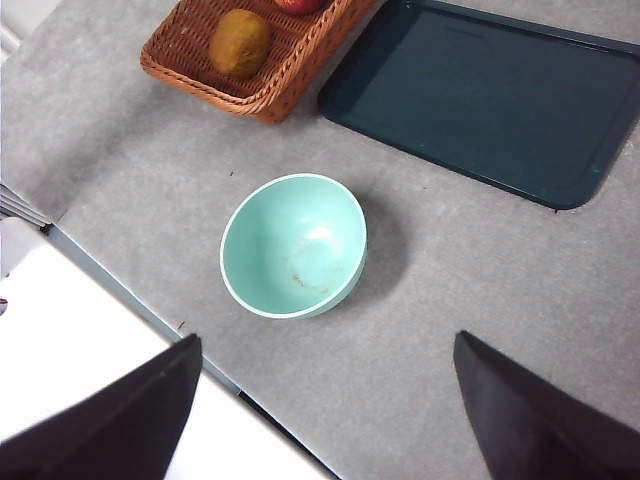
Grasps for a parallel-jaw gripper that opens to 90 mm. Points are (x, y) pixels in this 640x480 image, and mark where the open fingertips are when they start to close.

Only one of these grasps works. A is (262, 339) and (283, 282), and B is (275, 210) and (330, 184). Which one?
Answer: A

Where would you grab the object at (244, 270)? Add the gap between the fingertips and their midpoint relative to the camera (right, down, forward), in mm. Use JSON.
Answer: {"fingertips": [[219, 245], [280, 254]], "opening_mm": 63, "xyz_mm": [-70, 10, 397]}

